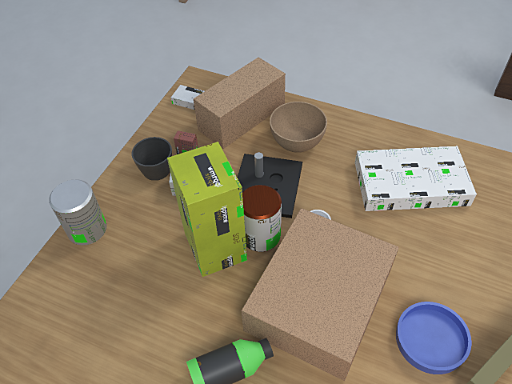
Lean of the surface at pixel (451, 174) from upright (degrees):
90°
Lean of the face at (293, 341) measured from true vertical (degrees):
0°
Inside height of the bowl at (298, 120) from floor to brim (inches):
2 in
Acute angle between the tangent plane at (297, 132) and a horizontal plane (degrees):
0°
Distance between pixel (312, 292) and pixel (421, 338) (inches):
8 in
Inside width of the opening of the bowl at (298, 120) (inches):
4 in
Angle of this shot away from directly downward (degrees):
38°
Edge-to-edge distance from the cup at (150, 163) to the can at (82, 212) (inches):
4 in
